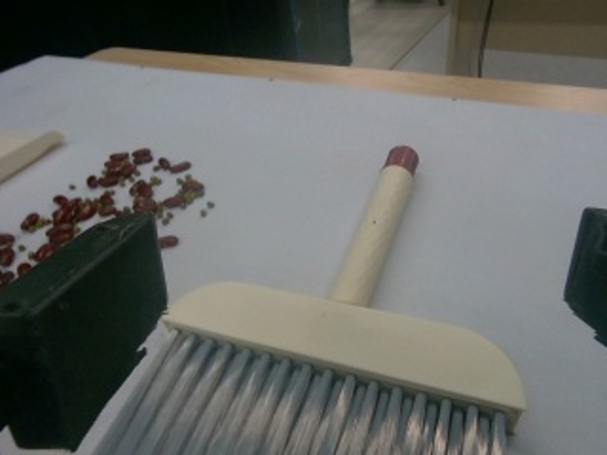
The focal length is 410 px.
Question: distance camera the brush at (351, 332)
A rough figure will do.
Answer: That's 19 cm.

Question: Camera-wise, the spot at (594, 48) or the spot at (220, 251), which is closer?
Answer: That's the spot at (220, 251).

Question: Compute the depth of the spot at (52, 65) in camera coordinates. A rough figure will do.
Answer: 60 cm or so.

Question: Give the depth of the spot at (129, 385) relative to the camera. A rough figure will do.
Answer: Roughly 20 cm from the viewpoint.

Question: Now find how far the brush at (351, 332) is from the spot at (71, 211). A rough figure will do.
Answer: Approximately 24 cm.

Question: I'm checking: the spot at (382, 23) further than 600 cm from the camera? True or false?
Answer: false

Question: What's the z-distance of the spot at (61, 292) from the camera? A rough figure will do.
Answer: It's about 6 cm away.

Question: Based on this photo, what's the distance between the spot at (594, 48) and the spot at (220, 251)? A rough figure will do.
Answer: Just about 139 cm.

